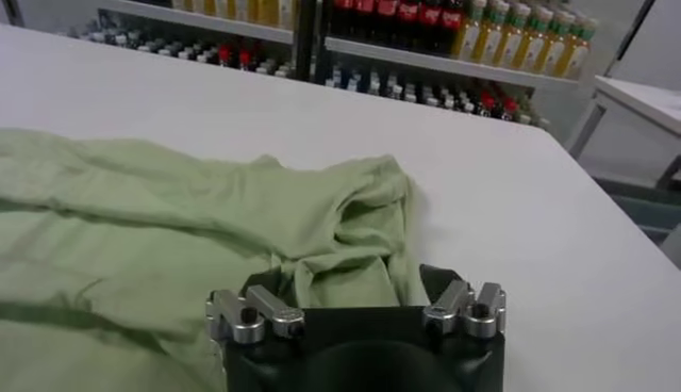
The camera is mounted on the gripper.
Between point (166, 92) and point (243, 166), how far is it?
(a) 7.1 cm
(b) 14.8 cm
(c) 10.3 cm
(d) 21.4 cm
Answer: (d) 21.4 cm
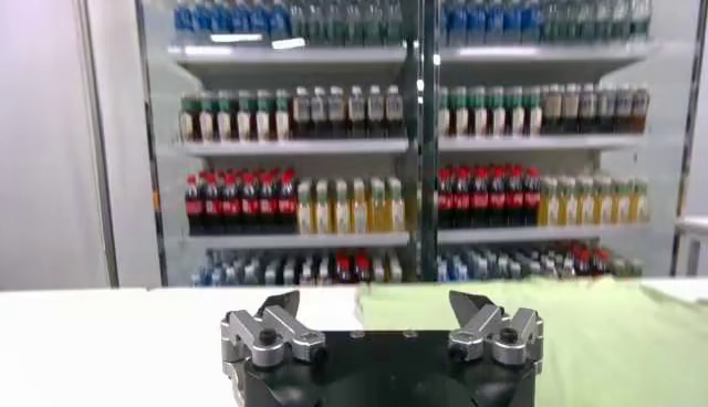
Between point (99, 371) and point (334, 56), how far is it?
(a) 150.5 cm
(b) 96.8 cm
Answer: (b) 96.8 cm
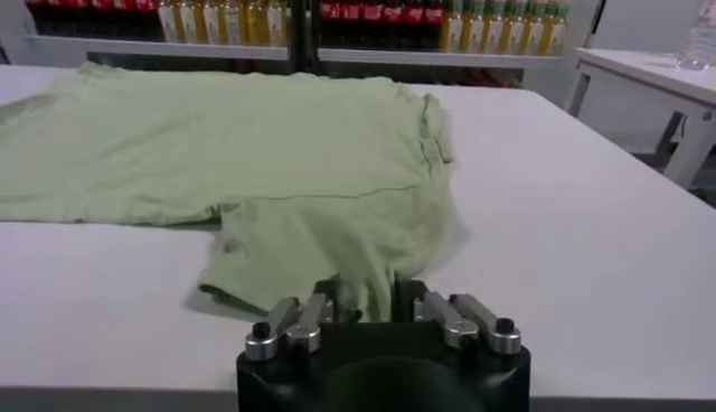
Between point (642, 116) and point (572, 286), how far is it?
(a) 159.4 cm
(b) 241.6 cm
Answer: (b) 241.6 cm
